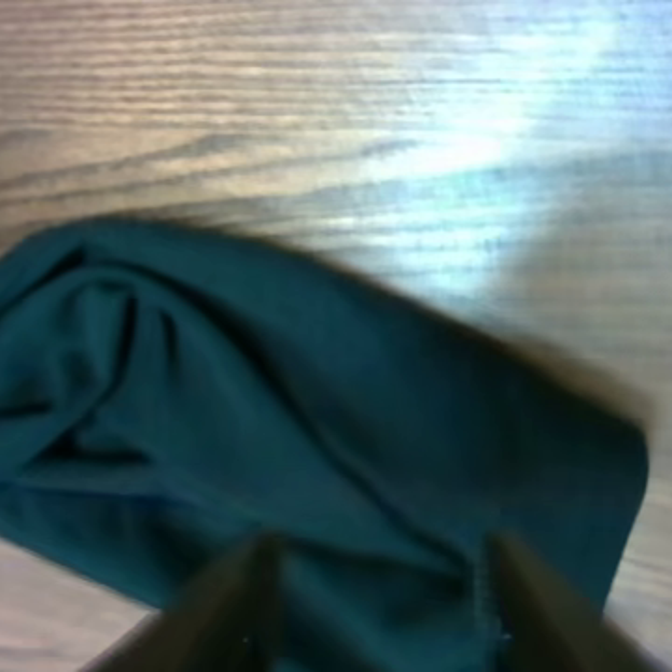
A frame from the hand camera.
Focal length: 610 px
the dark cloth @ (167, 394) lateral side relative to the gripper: left
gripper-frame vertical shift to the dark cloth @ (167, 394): down 5.6 centimeters
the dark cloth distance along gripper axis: 14.5 centimeters
